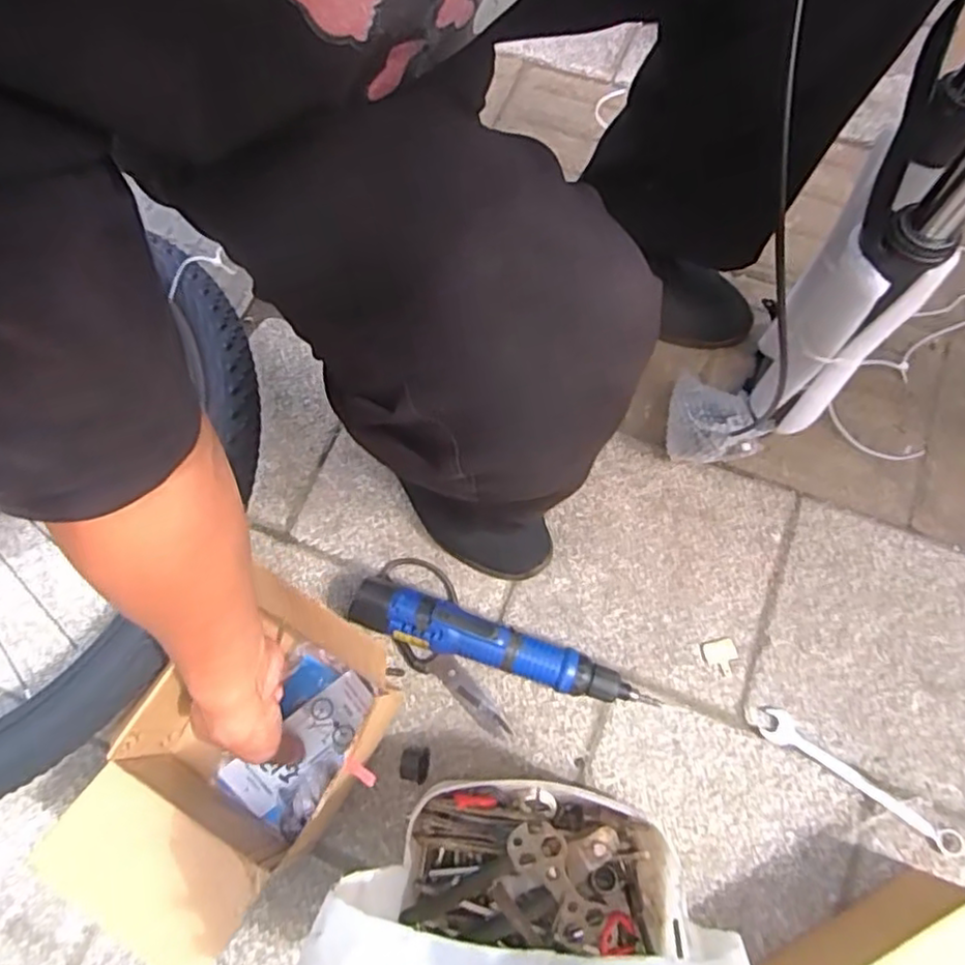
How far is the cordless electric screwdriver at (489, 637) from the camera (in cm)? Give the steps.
Opposite edges: (354, 595), (638, 696)
Real span across the view ≈ 29.4 cm
Span in the image = √((638 - 354)² + (696 - 595)²) = 301 px
Focal length ≈ 660 px
Distance = focal length · real span / span in the image = 660 · 29.4 / 301 = 64.5 cm
